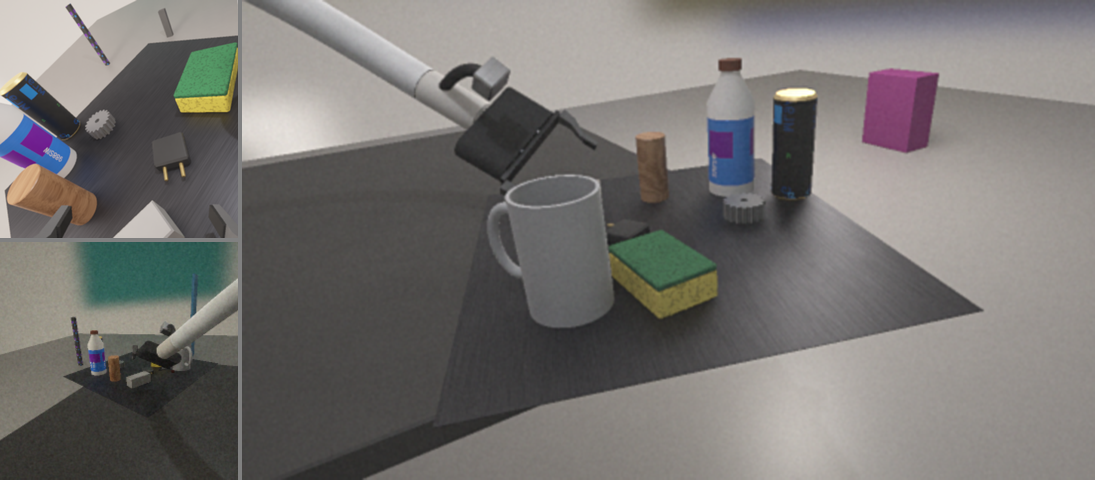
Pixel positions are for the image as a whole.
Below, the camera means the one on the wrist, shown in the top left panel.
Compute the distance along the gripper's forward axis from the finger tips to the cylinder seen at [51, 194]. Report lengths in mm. Roughly 47 mm.
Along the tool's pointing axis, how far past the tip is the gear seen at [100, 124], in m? Roughly 0.177 m.
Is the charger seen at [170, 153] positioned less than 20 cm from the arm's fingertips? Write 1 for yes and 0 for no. 1
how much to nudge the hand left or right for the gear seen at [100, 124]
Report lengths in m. 0.063 m to the left.
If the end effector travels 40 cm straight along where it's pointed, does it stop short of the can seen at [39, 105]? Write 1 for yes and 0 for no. 0
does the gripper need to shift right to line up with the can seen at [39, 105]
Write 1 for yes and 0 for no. 0
